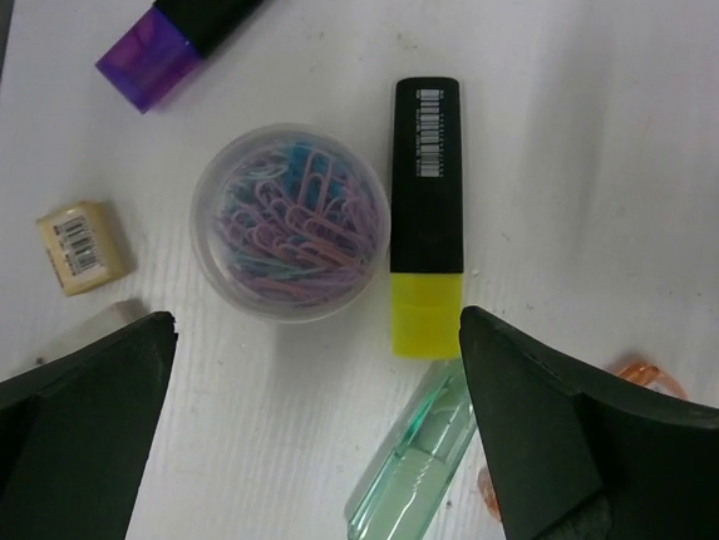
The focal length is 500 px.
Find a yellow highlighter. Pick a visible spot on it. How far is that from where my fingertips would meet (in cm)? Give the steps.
Where the fingertips would meet: pixel (316, 321), depth ≈ 14.9 cm
Yellow highlighter: pixel (427, 240), depth ≈ 18.0 cm
Forward = object depth - fingertip depth = 18.0 - 14.9 = 3.1 cm
Right of the fingertips ≈ 3.9 cm
Down from the fingertips ≈ -2.5 cm
Total distance = √(forward² + right² + down²) = √(3.1² + 3.9² + (-2.5)²) = 5.6 cm
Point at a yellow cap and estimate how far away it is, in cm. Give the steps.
Pixel: (427, 300)
Edge pixels: (426, 274), (426, 358)
Size in pixels = 358 - 274 = 84 px
Real size ≈ 3.1 cm
Depth = focal length × real size / size in pixels = 500 × 3.1 / 84 = 18.5 cm
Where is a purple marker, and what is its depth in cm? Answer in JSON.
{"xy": [185, 27], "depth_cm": 18.1}
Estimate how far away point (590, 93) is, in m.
0.190
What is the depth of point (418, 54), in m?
0.192
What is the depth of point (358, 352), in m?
0.199
